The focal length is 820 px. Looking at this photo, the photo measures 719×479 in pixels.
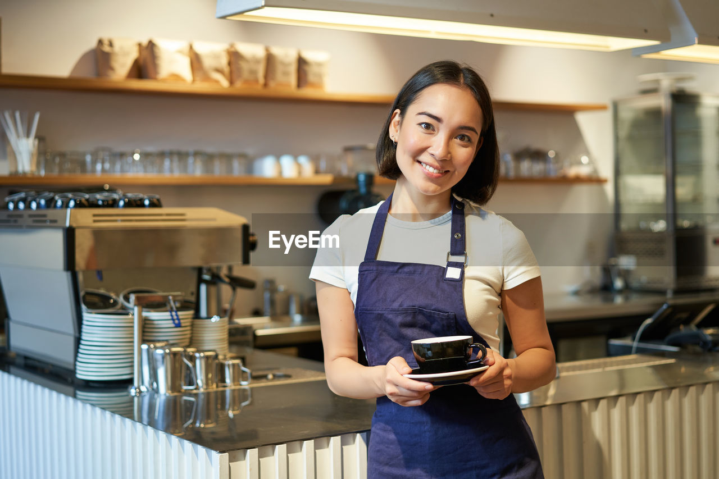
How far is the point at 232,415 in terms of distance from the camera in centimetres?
191

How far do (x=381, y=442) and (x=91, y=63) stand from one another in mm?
3242

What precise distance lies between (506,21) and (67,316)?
153 cm

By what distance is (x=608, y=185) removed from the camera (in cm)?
591

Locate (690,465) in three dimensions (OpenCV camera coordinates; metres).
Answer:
(0.88, 0.60, 2.18)

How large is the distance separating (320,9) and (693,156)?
4373 millimetres

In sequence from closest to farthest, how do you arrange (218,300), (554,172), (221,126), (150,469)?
1. (150,469)
2. (218,300)
3. (221,126)
4. (554,172)

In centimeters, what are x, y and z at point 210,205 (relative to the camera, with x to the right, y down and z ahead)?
(-81, -19, 447)

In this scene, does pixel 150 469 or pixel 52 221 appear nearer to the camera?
pixel 150 469

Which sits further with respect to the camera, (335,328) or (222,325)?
(222,325)

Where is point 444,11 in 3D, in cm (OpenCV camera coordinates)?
(20, -54, 194)

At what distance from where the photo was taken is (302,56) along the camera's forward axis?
4406 millimetres

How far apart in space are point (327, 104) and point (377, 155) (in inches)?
132

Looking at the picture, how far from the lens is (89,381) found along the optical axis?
2.36 meters

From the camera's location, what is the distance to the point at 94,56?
4.11 meters

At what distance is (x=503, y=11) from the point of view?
6.63ft

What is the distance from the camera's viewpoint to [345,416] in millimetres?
1875

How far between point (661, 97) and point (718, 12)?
10.4 ft

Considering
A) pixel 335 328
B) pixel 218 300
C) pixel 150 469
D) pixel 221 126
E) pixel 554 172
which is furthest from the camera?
pixel 554 172

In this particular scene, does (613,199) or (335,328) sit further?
(613,199)

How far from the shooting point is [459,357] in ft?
4.10

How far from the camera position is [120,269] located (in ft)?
8.38

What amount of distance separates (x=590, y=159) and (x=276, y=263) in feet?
14.5
